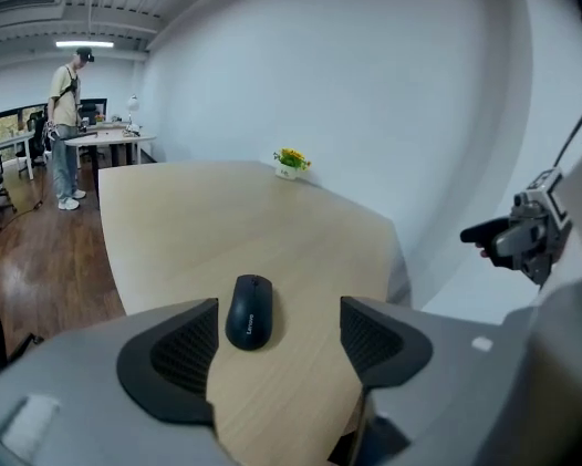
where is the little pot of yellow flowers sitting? it's on the far edge of the wooden table, next to the white wall.
If you measured straight from the point at (361, 229) to the mouse located at (249, 311) with a ruler, what would you get? Report lengths in inches. 21.3
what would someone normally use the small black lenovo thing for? it's for moving the cursor and clicking on a computer.
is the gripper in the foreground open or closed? open
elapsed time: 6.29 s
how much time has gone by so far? 6.29 seconds have gone by.
